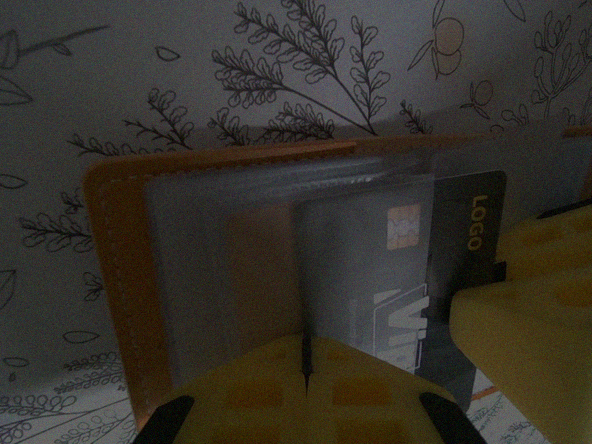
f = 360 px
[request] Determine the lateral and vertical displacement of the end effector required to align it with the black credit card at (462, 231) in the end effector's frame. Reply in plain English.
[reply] You point straight at the black credit card at (462, 231) after moving 39 millimeters to the right and 30 millimeters up.
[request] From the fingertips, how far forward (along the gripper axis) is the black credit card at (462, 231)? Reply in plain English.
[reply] The remaining forward travel before the fingers are even with the black credit card at (462, 231) is 11 millimeters.
